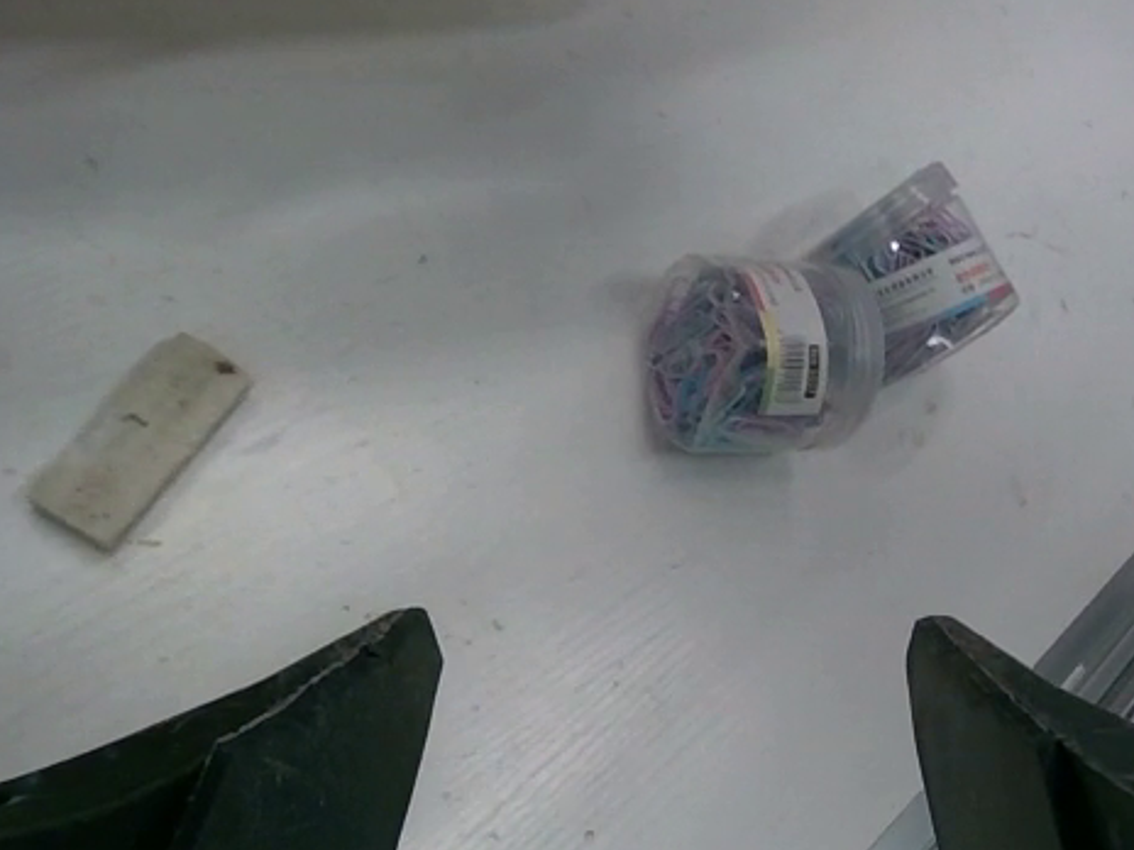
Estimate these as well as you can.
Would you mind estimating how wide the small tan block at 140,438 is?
0.023 m
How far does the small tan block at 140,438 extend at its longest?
0.055 m
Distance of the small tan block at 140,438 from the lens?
0.228 m
